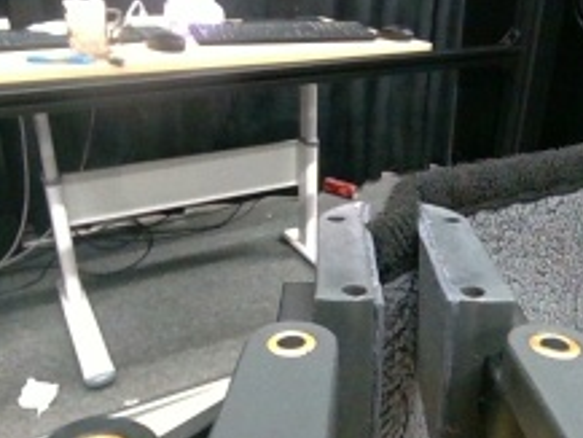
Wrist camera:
**Question:** Looking at this photo, is the point at (541, 165) or the point at (331, 337) farther from where the picture was taken? Reply in plain English.
**Answer:** The point at (541, 165) is the farther one.

**Question:** What's the distance to the point at (390, 361) from the camera position? Reply in plain English.
**Answer:** 9.9cm from the camera.

**Question:** camera to the point at (283, 210) distance pls
Reply in plain English.
**Answer:** I'd say 219.9cm.

**Question:** Which is more close to camera, the point at (417, 6) or the point at (151, 382)? Reply in plain English.
**Answer:** Looks like the point at (151, 382).

**Question:** distance camera the point at (385, 57)
Reply in plain English.
**Answer:** Estimated at 116.8cm.

**Question:** Estimate, in the real 3D scene, the distance from the point at (385, 57) to the point at (151, 382). Reply in plain English.
**Answer:** I'd say 90.0cm.

